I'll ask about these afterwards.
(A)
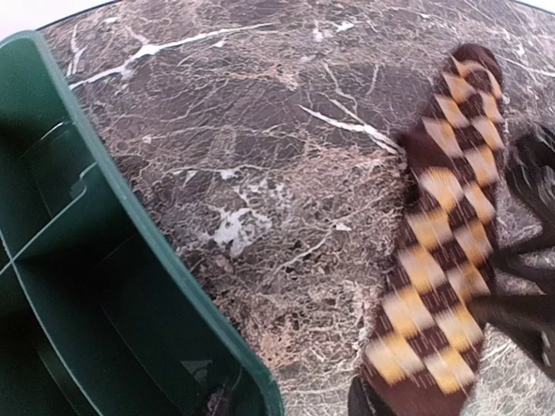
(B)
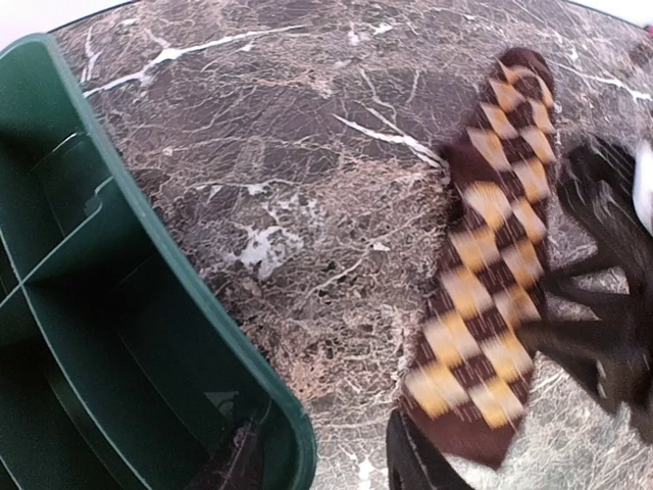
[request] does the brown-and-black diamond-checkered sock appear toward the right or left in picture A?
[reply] right
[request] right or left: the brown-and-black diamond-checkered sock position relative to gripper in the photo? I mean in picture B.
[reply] right
